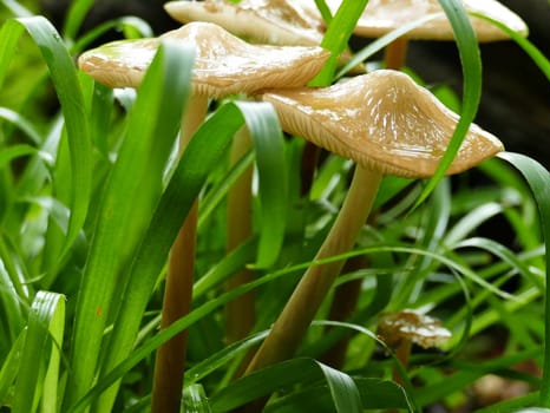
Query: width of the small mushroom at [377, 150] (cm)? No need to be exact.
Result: 6cm
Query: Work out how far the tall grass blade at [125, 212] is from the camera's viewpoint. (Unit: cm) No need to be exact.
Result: 35cm
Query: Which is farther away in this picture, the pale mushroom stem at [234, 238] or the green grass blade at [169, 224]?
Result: the pale mushroom stem
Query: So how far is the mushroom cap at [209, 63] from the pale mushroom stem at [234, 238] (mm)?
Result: 118mm
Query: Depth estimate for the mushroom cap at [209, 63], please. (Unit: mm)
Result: 369mm
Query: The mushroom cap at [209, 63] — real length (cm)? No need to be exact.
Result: 7cm
